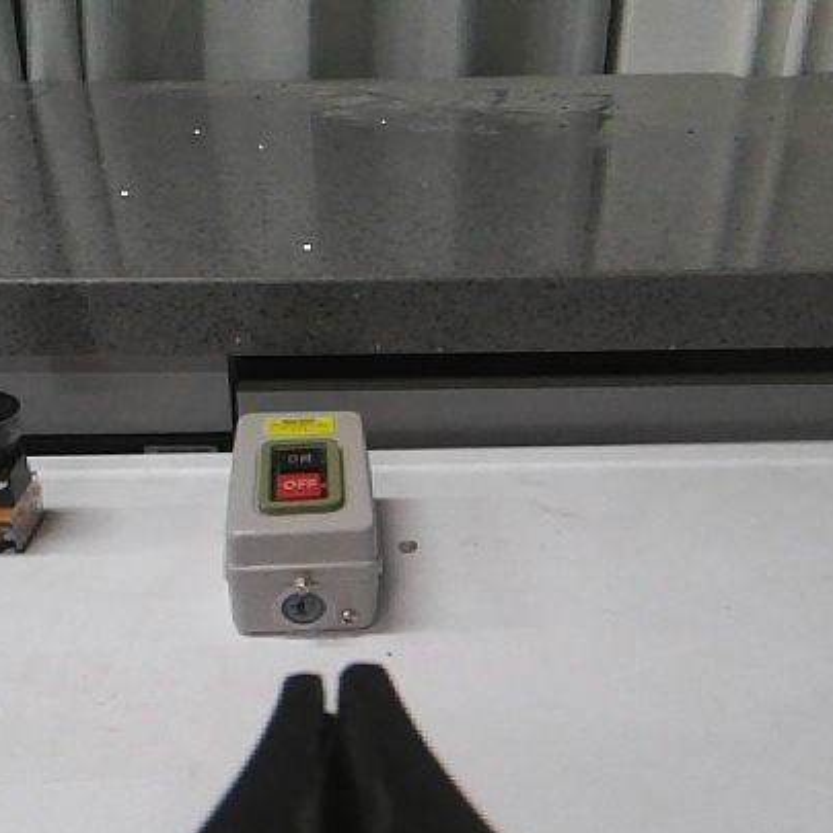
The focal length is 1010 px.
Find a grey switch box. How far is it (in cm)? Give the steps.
Location: (305, 566)
Edges: (227, 522), (375, 522)
Size in pixels = 375 - 227 = 148 px
Actual size ≈ 5.5 cm
Distance = focal length · actual size / size in pixels = 1010 · 5.5 / 148 = 37.5 cm
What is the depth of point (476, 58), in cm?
104.7
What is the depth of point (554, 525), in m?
0.461
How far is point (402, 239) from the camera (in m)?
0.524
